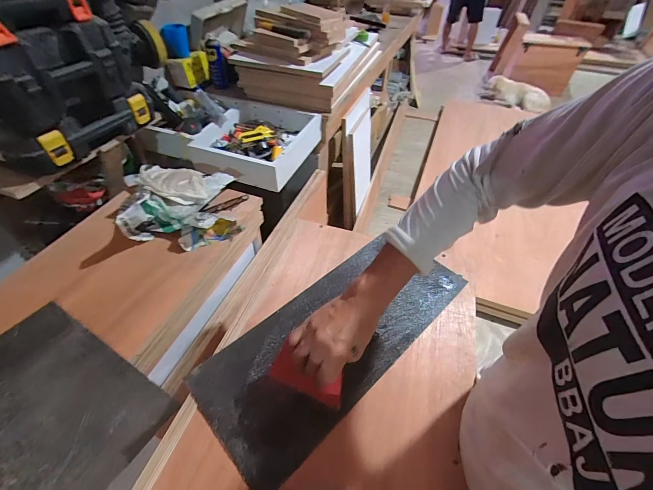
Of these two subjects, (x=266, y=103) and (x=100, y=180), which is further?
(x=266, y=103)

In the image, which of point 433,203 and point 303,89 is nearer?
point 433,203

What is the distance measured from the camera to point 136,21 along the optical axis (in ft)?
3.431

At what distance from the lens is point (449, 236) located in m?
0.414

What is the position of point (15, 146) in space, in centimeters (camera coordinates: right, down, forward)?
(-71.2, -22.6, 71.2)

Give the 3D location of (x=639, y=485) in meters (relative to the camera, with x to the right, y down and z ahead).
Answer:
(0.177, 0.136, 0.176)

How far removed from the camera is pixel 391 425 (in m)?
0.426

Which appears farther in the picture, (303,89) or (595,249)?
(303,89)

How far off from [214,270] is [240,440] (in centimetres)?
47.8

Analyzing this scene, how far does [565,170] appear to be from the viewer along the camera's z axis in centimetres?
28.6

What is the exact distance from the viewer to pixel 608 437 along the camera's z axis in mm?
197

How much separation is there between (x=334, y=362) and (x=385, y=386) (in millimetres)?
129

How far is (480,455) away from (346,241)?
42.2 cm

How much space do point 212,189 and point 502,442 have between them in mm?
849

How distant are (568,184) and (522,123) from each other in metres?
0.102

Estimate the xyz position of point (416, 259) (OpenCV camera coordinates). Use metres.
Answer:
(0.117, 0.018, 0.407)

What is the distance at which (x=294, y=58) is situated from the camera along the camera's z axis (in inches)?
46.26

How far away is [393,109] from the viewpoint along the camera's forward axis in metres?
2.637

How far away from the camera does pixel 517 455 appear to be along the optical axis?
11.21 inches

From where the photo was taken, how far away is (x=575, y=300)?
0.235 metres

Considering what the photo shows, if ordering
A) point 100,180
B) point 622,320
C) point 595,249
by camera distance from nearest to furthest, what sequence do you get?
point 622,320 → point 595,249 → point 100,180

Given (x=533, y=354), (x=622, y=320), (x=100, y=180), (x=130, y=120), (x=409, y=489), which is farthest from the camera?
(x=100, y=180)

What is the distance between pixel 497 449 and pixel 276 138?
1137 millimetres
